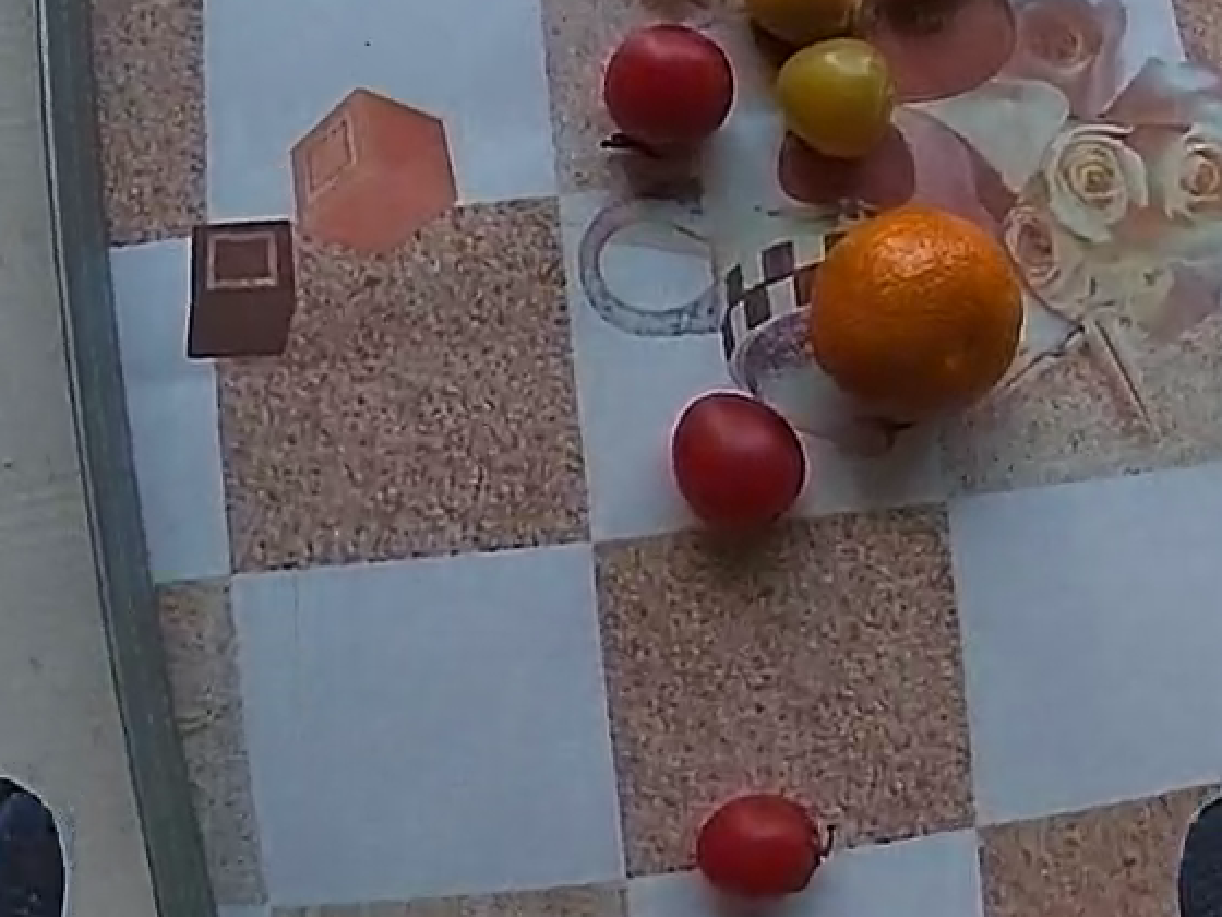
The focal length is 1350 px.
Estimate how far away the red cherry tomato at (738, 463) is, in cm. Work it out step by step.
Actual size ≈ 2.3 cm
Endpoints: (738, 391), (738, 527)
Size in the image = 527 − 391 = 136 px
Depth = focal length × actual size / size in the image = 1350 × 2.3 / 136 = 22.8 cm
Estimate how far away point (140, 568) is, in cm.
22.7
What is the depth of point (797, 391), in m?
0.25
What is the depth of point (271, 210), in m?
0.25
